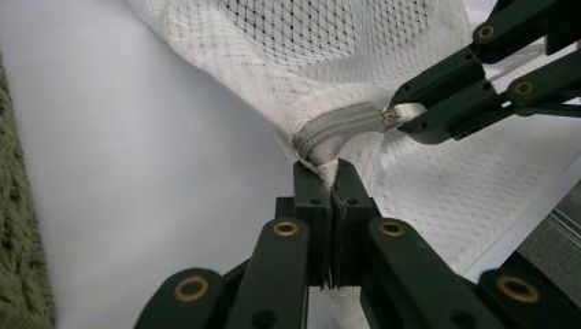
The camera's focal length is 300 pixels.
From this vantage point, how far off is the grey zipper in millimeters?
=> 97
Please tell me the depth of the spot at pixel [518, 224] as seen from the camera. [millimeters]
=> 159
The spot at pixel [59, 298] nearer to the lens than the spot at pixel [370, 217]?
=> no
